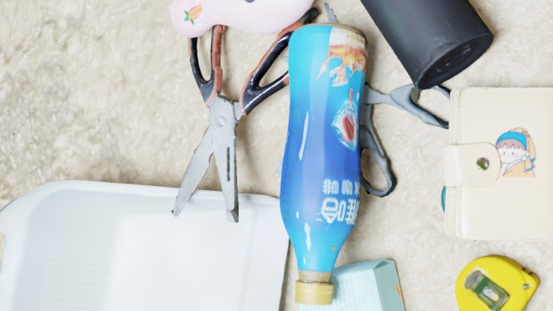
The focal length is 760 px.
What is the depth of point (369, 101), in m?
0.628
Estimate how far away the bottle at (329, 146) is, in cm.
59.9
